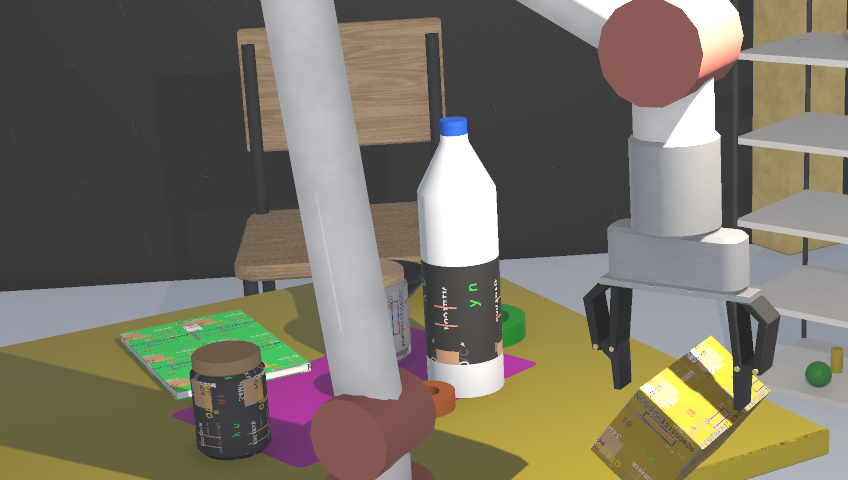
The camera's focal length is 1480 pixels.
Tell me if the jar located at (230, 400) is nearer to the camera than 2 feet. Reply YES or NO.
NO.
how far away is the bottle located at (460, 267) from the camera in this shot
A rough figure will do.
5 feet.
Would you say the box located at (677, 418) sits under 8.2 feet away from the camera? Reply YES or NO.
YES.
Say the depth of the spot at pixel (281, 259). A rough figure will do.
9 feet.
